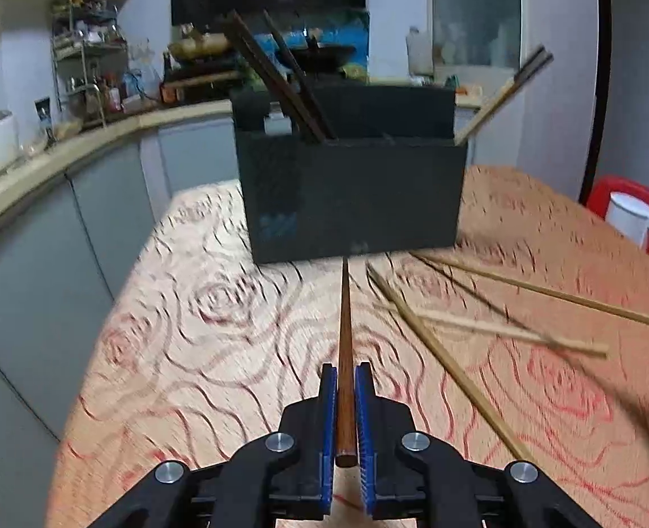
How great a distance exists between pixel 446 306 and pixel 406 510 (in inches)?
8.86

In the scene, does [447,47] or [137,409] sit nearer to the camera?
[137,409]

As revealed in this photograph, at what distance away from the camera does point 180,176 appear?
1128 millimetres

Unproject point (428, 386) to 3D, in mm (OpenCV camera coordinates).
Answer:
(65, 76, 203)

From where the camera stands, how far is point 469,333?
9.47 inches

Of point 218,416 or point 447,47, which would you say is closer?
point 218,416

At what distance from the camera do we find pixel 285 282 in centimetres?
31.0

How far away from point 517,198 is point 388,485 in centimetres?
52.8

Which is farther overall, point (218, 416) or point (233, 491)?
point (218, 416)

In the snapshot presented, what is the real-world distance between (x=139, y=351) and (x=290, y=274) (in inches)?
5.95

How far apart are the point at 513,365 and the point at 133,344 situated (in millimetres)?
286

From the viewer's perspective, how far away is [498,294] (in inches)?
10.97

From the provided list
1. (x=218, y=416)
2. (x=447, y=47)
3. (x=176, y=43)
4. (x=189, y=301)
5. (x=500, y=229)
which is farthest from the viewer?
(x=447, y=47)

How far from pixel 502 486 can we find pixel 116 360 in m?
0.27

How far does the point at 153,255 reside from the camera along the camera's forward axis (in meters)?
0.37

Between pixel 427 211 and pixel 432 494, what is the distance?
11.59 inches

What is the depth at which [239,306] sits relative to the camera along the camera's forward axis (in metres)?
0.28

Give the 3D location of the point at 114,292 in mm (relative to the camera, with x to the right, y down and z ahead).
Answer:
(-591, 69, 851)

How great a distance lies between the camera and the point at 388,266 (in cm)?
32.3

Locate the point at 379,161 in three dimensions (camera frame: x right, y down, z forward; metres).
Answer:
(0.047, -0.089, 0.291)

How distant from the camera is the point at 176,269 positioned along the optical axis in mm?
339

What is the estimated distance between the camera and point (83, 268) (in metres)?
0.70

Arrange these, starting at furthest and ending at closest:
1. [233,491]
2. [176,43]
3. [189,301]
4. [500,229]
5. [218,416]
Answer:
[176,43] > [500,229] > [189,301] > [218,416] > [233,491]
